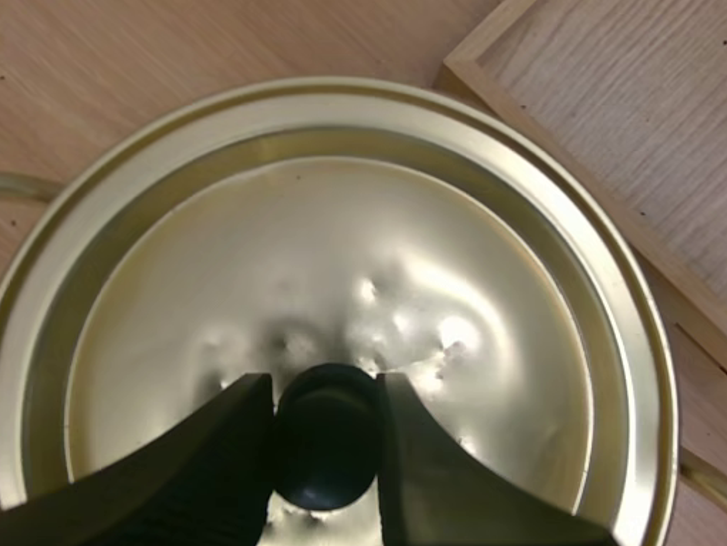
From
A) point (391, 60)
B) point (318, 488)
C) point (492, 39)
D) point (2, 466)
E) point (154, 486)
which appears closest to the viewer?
point (154, 486)

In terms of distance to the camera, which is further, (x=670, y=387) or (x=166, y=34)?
(x=166, y=34)

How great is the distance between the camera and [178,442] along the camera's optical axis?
0.093 metres

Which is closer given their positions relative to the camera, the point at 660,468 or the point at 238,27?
the point at 660,468

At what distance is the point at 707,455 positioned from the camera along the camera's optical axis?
208mm

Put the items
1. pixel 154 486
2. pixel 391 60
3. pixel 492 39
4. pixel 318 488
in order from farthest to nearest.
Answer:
pixel 391 60 → pixel 492 39 → pixel 318 488 → pixel 154 486

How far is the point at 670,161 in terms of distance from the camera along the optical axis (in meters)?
0.202

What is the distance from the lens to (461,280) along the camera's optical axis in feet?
0.459

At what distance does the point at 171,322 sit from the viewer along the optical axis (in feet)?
0.466

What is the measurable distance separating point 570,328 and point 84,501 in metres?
0.113

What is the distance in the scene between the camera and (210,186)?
143 mm

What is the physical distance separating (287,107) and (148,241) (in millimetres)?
49

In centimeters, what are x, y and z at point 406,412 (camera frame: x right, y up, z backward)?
(0.8, -2.6, -10.5)

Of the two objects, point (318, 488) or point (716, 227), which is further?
point (716, 227)

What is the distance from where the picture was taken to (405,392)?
0.117m

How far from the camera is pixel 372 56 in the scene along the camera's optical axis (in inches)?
8.37

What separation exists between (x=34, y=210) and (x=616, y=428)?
21.1cm

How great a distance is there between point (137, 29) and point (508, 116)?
14.5 cm

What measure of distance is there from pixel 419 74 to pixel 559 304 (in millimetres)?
115

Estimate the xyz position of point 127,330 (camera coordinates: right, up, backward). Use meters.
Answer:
(-0.060, -0.014, -0.143)

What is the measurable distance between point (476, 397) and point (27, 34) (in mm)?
213

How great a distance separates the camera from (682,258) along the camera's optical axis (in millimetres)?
201

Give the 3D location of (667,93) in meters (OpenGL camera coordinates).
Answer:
(0.115, 0.068, -0.203)
